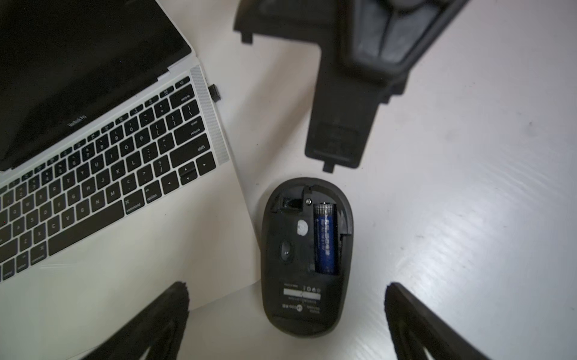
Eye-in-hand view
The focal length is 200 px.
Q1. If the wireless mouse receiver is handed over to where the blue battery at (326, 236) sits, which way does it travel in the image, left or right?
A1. right

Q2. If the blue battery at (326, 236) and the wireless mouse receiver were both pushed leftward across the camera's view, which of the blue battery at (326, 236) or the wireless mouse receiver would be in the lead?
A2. the wireless mouse receiver

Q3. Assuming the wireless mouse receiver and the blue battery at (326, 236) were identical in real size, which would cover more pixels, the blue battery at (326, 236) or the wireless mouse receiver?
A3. the blue battery

